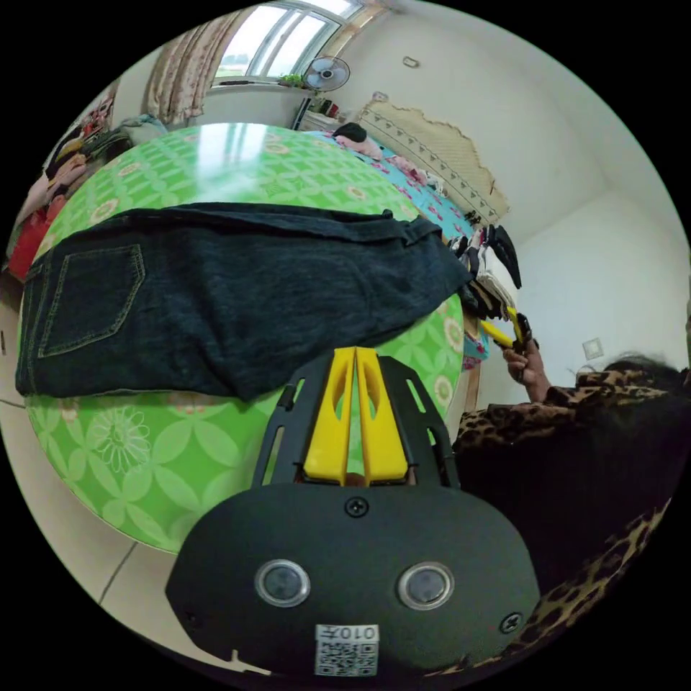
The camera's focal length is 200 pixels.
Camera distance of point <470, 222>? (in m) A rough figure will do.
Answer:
Roughly 2.05m from the viewpoint.
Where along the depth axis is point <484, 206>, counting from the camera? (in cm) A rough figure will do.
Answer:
It's about 187cm away.
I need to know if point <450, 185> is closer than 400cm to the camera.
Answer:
yes
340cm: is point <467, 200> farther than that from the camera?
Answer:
no
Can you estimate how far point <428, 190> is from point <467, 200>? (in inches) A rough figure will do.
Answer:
26in or so.
